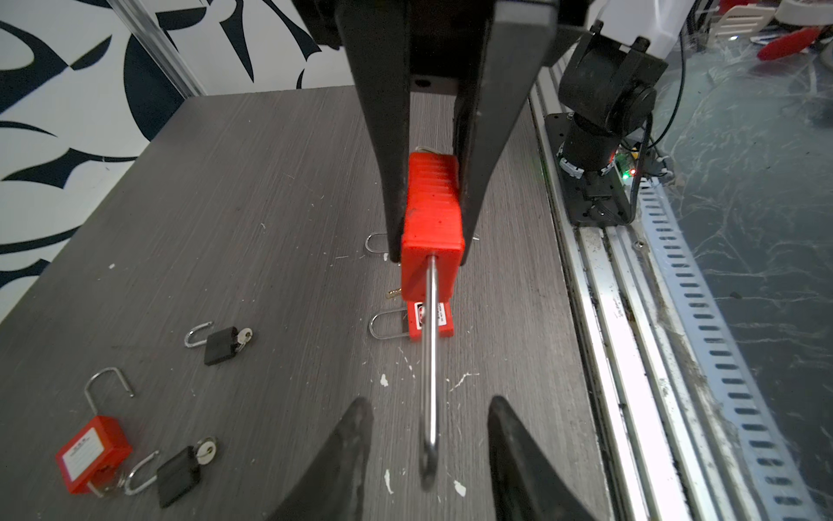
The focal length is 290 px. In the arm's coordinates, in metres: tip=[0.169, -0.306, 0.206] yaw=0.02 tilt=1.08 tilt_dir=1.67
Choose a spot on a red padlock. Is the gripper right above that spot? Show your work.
Red padlock: at (91, 458)
Going straight down, the gripper lands at: (456, 448)
Gap right in the image ≈ -0.326 m
Gap up in the image ≈ -0.004 m
Image right, in the arm's axes = (cos(yaw), sin(yaw)) = (cos(0.02), sin(0.02)) = (1.000, 0.020)
Image up, in the arm's axes = (-sin(yaw), cos(yaw)) = (-0.020, 1.000)
Move = gap right · image right + gap up · image up = -0.326 · (1.000, 0.020) + (-0.004) · (-0.020, 1.000) = (-0.326, -0.011) m
Target = tip + move = (0.169, -0.306) + (-0.326, -0.011) = (-0.157, -0.317) m
Length of the move = √((-0.326)² + (-0.011)²) = 0.326 m
Lined up (within 0.02 m)? 0.326 ≥ 0.02, so no
